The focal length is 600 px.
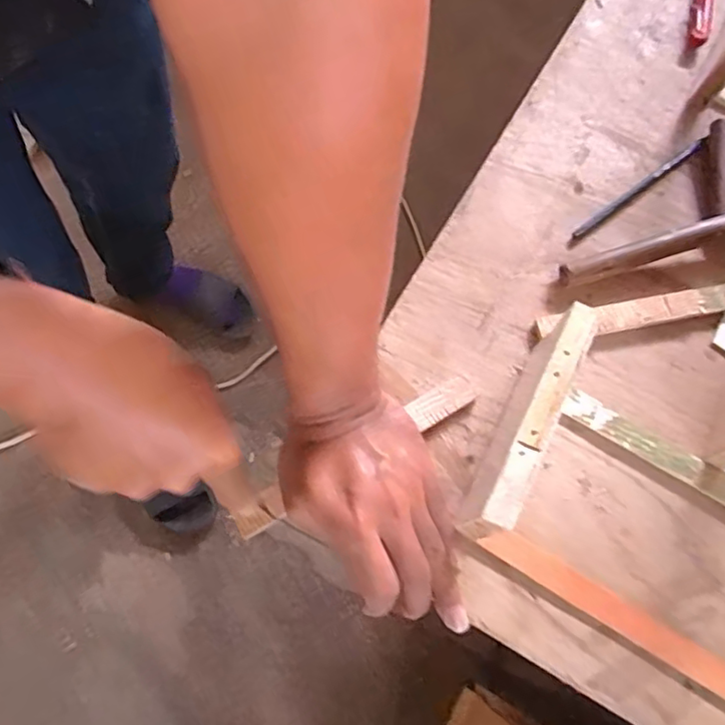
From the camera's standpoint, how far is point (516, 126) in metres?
0.516

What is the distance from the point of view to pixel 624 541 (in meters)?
0.408

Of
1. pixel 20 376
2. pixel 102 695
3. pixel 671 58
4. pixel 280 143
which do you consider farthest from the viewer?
pixel 102 695

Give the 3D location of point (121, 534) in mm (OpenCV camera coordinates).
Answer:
(-432, 308, 1070)

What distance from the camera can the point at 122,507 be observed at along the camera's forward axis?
3.552 feet

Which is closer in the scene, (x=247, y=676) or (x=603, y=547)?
(x=603, y=547)

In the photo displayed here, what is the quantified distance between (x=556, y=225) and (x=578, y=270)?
49 mm

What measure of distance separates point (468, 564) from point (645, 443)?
0.155 meters

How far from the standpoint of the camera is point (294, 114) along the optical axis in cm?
21.9

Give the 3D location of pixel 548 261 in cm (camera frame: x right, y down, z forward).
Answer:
(14.7, -7.9, 47.1)

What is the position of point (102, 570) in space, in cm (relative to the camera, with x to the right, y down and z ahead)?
(-45.7, 36.5, 105.1)

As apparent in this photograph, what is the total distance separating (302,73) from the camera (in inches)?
8.25

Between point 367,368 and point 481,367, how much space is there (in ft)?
0.397

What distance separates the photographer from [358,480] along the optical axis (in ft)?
1.200

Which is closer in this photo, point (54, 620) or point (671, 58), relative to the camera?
point (671, 58)

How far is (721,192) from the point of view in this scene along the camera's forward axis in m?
0.485

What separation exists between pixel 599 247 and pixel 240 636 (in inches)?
34.08

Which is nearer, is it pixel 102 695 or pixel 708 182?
pixel 708 182

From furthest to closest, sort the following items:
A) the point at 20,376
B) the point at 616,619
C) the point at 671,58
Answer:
the point at 671,58 → the point at 616,619 → the point at 20,376

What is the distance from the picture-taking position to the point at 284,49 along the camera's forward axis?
0.205 metres

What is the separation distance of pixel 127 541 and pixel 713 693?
0.945 metres

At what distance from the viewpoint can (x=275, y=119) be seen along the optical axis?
0.221 metres

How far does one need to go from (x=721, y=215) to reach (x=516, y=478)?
11.18 inches
